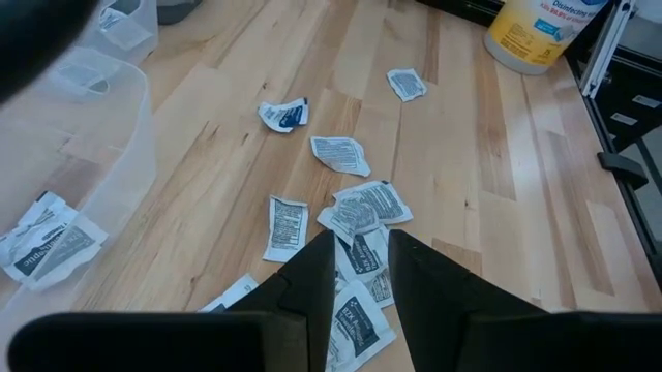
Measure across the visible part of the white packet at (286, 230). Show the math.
Physical size ~ 2.6 cm
Endpoints: (270, 228), (305, 233)
Size in pixels = sqrt((305 - 270)**2 + (233 - 228)**2) = 35 px
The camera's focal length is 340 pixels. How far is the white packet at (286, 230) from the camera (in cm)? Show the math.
Distance = focal length * physical size / size in pixels = 340 * 2.6 / 35 = 25.3 cm
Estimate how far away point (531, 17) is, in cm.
43.3
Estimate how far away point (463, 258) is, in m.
0.276
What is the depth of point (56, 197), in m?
0.212
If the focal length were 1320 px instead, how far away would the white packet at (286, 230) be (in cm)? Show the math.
Distance = focal length * physical size / size in pixels = 1320 * 2.6 / 35 = 98.1 cm
